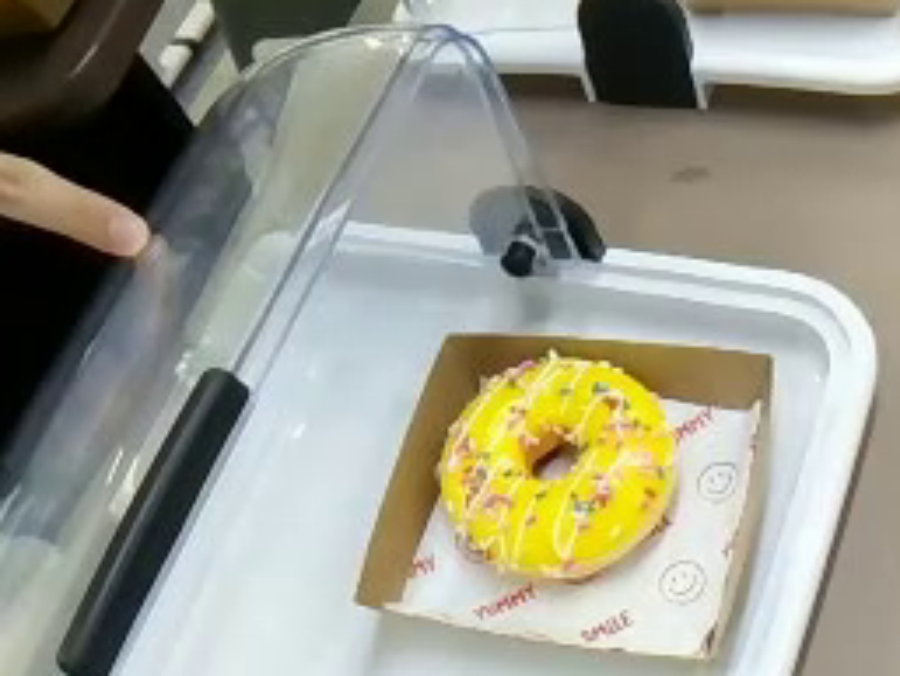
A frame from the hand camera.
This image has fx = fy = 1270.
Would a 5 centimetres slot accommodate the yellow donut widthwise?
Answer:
No
